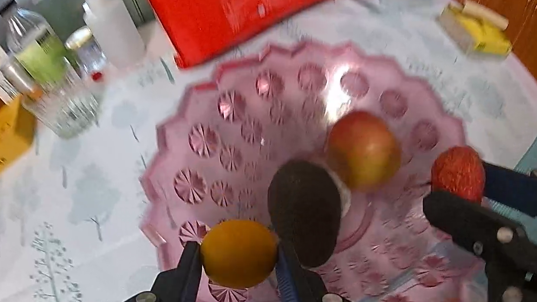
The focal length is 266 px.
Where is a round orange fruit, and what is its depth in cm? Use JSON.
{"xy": [238, 253], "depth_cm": 10.8}
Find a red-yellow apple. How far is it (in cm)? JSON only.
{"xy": [364, 149], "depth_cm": 18.2}
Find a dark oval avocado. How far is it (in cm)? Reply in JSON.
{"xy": [303, 211], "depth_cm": 17.9}
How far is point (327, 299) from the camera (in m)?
0.08
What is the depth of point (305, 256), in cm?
18.6
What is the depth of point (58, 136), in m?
0.31
